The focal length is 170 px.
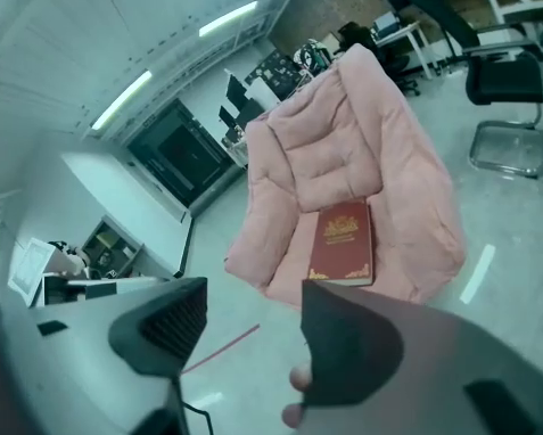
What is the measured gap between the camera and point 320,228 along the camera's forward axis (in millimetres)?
555

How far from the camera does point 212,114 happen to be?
3.560m

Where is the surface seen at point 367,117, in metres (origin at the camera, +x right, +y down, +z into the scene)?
(0.306, -0.300, 0.449)

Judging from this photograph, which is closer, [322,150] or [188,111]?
[322,150]

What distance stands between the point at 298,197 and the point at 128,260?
224.2 centimetres

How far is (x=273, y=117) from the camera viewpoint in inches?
27.02

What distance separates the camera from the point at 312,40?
121.5 cm

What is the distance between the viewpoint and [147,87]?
2.217m

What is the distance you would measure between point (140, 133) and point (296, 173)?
4504 millimetres

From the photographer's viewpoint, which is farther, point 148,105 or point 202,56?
point 148,105

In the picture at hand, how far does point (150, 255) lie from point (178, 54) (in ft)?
11.627

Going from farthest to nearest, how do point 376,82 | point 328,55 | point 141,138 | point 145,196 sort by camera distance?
1. point 141,138
2. point 145,196
3. point 328,55
4. point 376,82

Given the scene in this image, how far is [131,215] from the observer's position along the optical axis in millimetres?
2011

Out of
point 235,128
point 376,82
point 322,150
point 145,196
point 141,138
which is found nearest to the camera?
point 376,82

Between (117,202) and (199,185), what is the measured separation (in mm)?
2366

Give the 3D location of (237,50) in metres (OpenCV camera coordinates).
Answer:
(-0.797, -4.275, 3.157)

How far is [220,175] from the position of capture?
165.49 inches

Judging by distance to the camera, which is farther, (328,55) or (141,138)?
(141,138)

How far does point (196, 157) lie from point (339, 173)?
4100 mm

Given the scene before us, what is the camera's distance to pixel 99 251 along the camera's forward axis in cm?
156.6

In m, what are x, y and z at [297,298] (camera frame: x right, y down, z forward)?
(0.077, 0.234, 0.479)

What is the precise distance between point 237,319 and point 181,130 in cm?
419.9

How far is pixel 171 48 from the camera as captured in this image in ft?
5.504
